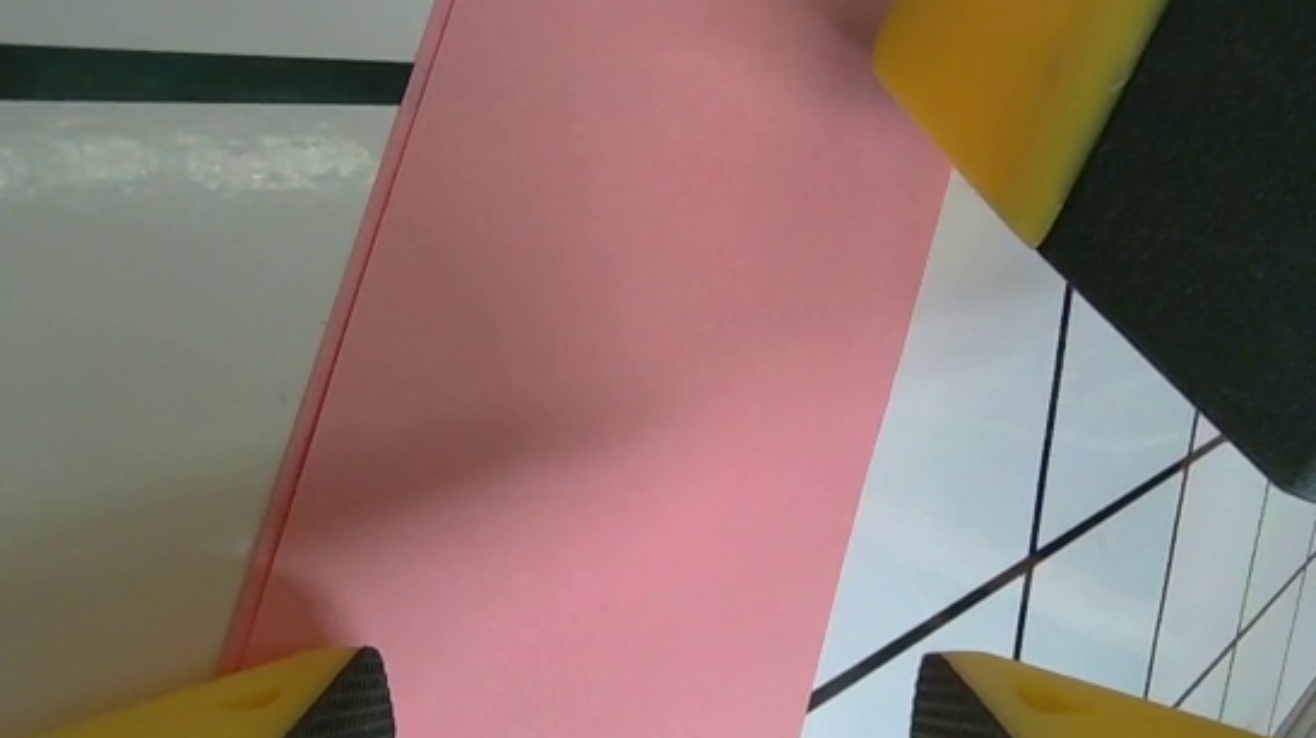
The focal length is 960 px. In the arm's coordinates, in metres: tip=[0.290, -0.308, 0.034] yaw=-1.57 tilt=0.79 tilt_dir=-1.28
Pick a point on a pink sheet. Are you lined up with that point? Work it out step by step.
Pink sheet: pixel (571, 486)
Spot straight below the gripper: (500, 599)
Offset right in the image ≈ 0.011 m
Offset up in the image ≈ 0.011 m
Image right, in the arm's axes = (cos(yaw), sin(yaw)) = (cos(-1.57), sin(-1.57)) = (0.001, -1.000)
Image up, in the arm's axes = (-sin(yaw), cos(yaw)) = (1.000, 0.001)
Move = offset right · image right + offset up · image up = 0.011 · (0.001, -1.000) + 0.011 · (1.000, 0.001) = (0.011, -0.011) m
Target = tip + move = (0.290, -0.308) + (0.011, -0.011) = (0.301, -0.319) m
Length of the move = √(0.011² + (-0.011)²) = 0.016 m
Lined up (within 0.02 m)? 0.016 < 0.02, so yes
